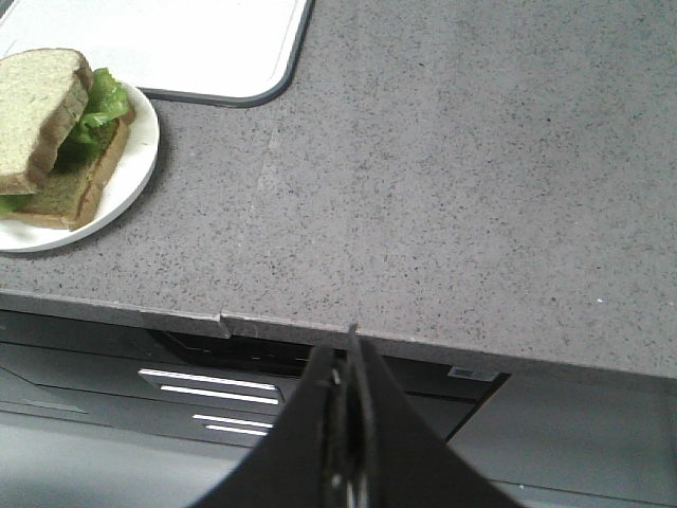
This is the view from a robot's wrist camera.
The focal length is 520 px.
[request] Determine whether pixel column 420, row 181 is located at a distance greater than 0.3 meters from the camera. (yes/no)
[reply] Yes.
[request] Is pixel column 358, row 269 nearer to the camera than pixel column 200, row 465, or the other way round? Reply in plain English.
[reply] Pixel column 358, row 269 is closer.
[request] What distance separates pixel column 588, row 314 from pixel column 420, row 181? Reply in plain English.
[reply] Close to 0.157 meters.
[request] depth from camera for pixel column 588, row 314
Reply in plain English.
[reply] Around 0.361 meters.
